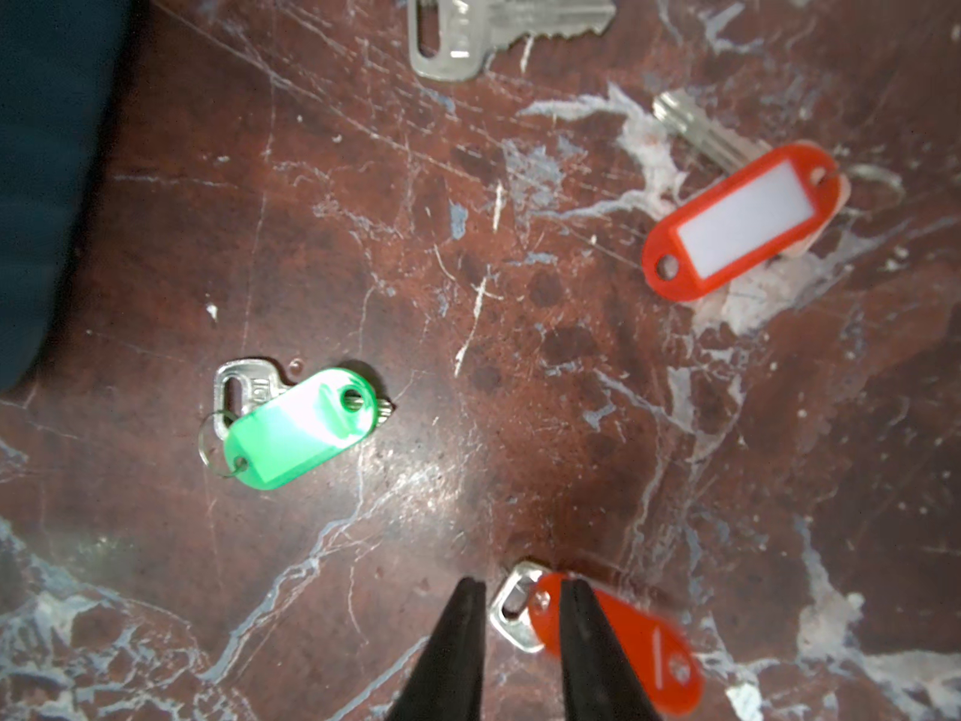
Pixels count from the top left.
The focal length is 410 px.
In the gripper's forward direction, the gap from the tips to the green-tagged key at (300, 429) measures 0.03 meters.
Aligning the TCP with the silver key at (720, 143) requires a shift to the right.
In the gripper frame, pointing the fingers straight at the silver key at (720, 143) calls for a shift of 0.05 meters to the right and 0.09 meters up.
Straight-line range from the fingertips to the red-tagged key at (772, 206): 0.11 meters.
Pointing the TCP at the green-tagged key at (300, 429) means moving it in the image up.
